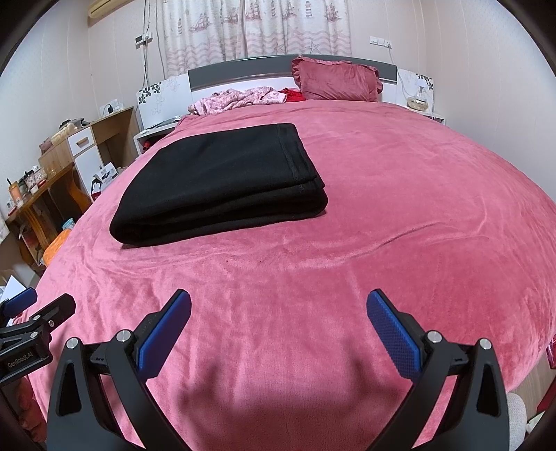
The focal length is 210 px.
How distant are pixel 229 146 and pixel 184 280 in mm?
221

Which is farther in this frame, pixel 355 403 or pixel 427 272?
pixel 427 272

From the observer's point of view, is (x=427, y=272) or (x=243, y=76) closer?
(x=427, y=272)

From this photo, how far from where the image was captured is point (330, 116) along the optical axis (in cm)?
75.6

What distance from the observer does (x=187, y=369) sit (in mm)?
144

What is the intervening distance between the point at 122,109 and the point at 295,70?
1.639 m

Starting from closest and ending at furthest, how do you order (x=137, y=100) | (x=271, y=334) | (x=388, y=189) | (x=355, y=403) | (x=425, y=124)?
(x=355, y=403), (x=271, y=334), (x=388, y=189), (x=425, y=124), (x=137, y=100)

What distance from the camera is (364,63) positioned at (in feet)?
4.196

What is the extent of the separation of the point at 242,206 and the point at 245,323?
0.132 m

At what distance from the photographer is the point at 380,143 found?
19.25 inches

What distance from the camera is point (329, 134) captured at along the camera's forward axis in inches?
21.65

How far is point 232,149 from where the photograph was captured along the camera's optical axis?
31.3cm

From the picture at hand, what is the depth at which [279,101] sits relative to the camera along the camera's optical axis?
3.910 feet

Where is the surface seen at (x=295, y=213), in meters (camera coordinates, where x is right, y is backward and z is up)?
(0.022, -0.264, 0.025)

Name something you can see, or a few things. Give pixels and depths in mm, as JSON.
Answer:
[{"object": "lamp", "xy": [419, 99], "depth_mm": 1341}]

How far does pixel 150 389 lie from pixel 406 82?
2.338 metres

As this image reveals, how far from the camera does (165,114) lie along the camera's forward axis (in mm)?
1459

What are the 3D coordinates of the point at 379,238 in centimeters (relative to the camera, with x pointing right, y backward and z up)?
(11.9, -23.2, -0.6)
